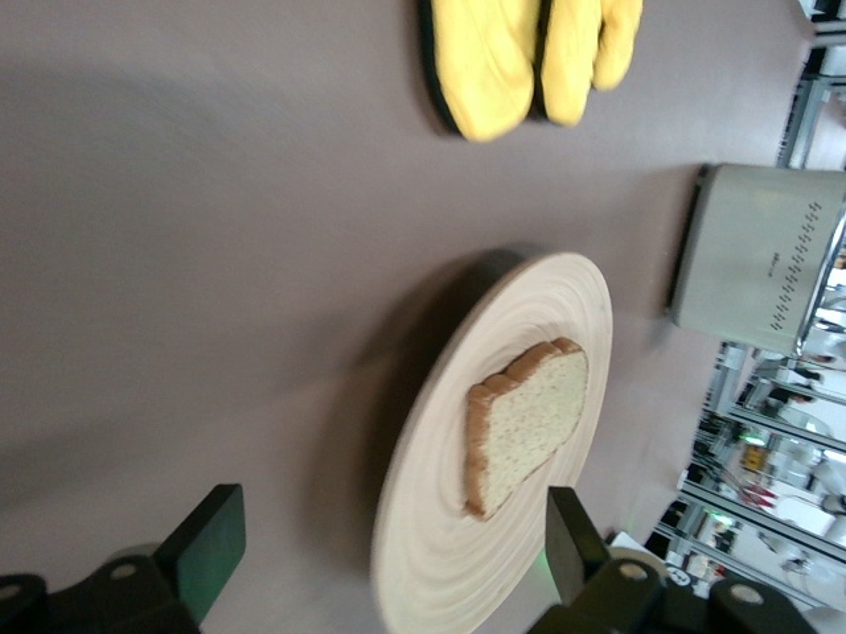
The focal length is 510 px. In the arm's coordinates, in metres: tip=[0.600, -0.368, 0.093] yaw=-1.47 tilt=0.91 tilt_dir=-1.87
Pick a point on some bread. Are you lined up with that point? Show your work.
Bread: at (524, 412)
Where the gripper would land if it went straight down: (238, 417)
Error right in the picture: about 0.179 m
Error up in the picture: about -0.072 m
Picture right, in the arm's axes = (cos(yaw), sin(yaw)) = (cos(-1.47), sin(-1.47)) = (0.101, -0.995)
Picture up, in the arm's axes = (-sin(yaw), cos(yaw)) = (0.995, 0.101)
Move = error right * picture right + error up * picture up = 0.179 * (0.101, -0.995) + (-0.072) * (0.995, 0.101) = (-0.054, -0.185) m
Goal = tip + move = (0.600, -0.368) + (-0.054, -0.185) = (0.546, -0.553) m
Distance to move = sqrt((-0.054)^2 + (-0.185)^2) = 0.193 m
Lined up (within 0.02 m)? 0.193 >= 0.02, so no
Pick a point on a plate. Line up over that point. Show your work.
Plate: at (444, 567)
Where the gripper would land if it went straight down: (238, 417)
Error right in the picture: about 0.120 m
Error up in the picture: about -0.180 m
Picture right, in the arm's axes = (cos(yaw), sin(yaw)) = (cos(-1.47), sin(-1.47)) = (0.101, -0.995)
Picture up, in the arm's axes = (-sin(yaw), cos(yaw)) = (0.995, 0.101)
Move = error right * picture right + error up * picture up = 0.120 * (0.101, -0.995) + (-0.180) * (0.995, 0.101) = (-0.167, -0.138) m
Goal = tip + move = (0.600, -0.368) + (-0.167, -0.138) = (0.433, -0.506) m
Distance to move = sqrt((-0.167)^2 + (-0.138)^2) = 0.217 m
Already lined up (within 0.02 m)? 0.217 >= 0.02, so no
